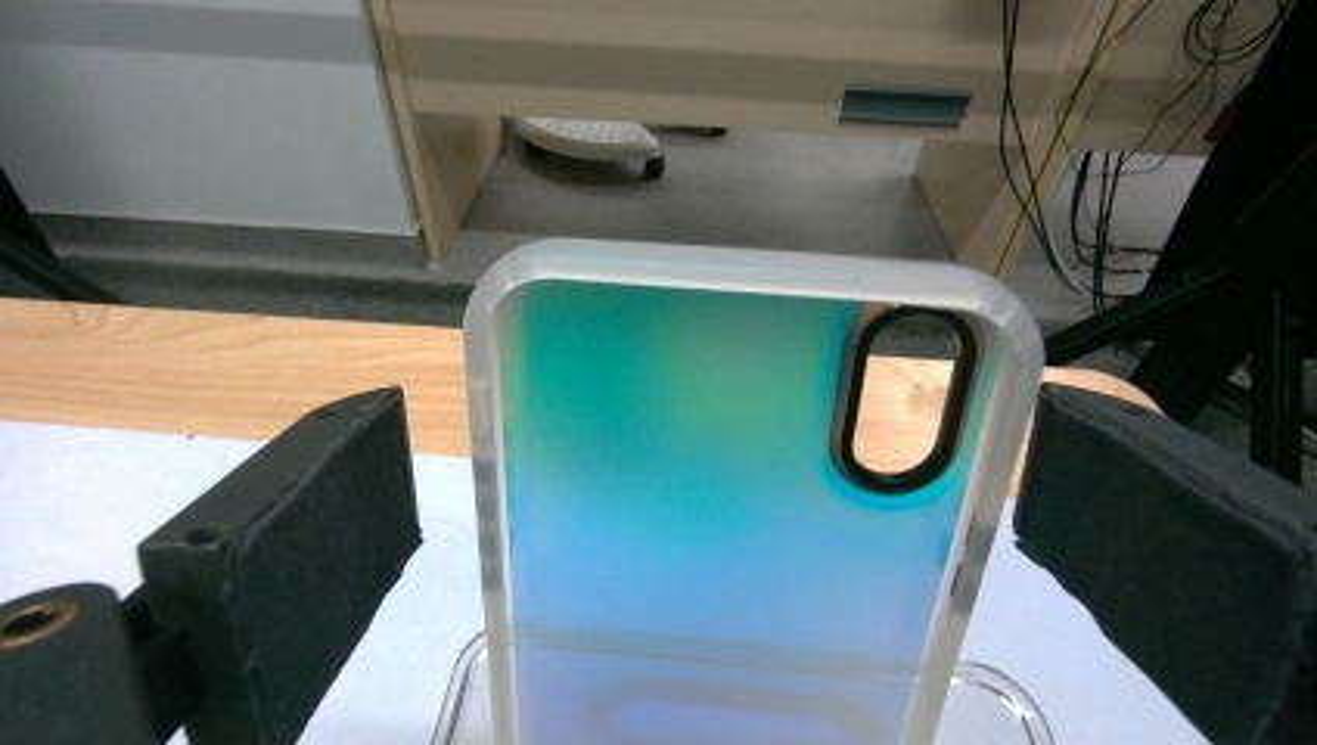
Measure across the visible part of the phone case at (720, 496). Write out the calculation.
Actual span ≈ 7.6 cm
Edges: (477, 489), (1002, 506)
Apparent span = √((1002 − 477)² + (506 − 489)²) = 525 px
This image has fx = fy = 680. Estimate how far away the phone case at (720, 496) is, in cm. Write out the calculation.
Depth = focal length × actual span ÷ apparent span = 680 × 7.6 ÷ 525 = 9.8 cm
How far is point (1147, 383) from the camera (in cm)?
112.9
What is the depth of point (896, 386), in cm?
30.2
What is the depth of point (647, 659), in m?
0.116
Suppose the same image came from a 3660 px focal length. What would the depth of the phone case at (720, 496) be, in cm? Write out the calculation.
Depth = focal length × actual span ÷ apparent span = 3660 × 7.6 ÷ 525 = 53.0 cm
